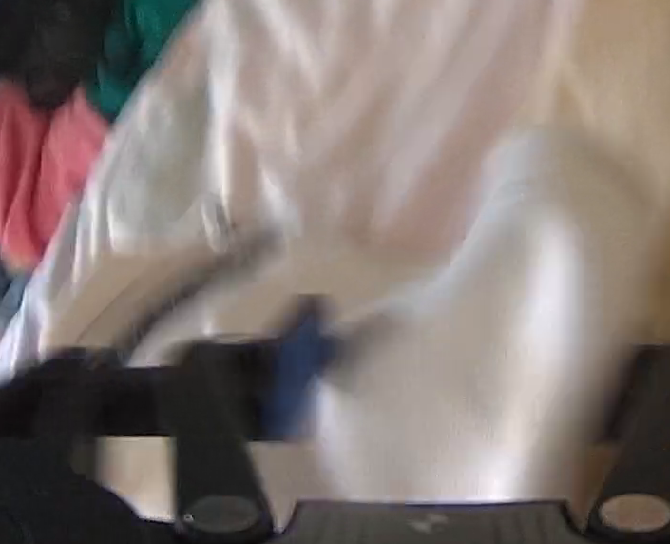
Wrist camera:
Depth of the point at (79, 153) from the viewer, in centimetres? 99.0 centimetres
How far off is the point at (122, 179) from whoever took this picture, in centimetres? 42.0 centimetres
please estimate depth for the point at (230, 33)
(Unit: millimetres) 409 millimetres
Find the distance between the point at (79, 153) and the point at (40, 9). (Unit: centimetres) 29.6 centimetres
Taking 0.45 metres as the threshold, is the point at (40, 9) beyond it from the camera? yes
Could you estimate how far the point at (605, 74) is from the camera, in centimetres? 20.8 centimetres
